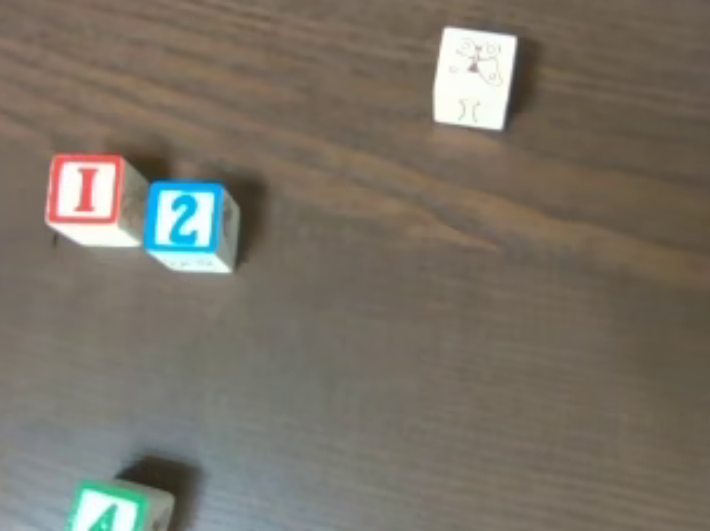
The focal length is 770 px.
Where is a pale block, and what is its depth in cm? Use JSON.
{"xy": [476, 59], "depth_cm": 30.8}
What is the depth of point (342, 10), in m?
0.35
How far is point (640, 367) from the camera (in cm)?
32.2
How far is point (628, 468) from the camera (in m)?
0.32
